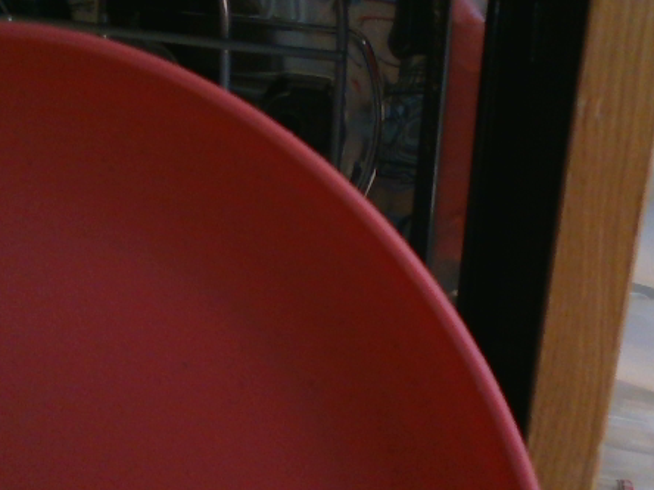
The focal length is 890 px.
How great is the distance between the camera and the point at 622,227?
0.987 feet

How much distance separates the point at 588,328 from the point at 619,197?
0.159 feet

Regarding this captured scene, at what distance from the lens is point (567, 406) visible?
325 millimetres

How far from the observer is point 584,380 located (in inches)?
12.63

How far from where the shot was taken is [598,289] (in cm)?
31.0

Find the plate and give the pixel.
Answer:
(145, 336)

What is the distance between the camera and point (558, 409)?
1.068 feet

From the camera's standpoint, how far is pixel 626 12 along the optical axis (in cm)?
27.4

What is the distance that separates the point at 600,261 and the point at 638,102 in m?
0.056

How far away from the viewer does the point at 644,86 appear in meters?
0.282

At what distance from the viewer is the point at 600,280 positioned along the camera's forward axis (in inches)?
12.15

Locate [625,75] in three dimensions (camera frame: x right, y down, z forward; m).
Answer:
(0.094, -0.053, 0.281)

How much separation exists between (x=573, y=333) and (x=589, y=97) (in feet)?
0.275

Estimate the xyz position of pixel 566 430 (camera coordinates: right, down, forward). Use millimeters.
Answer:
(86, 67, 328)
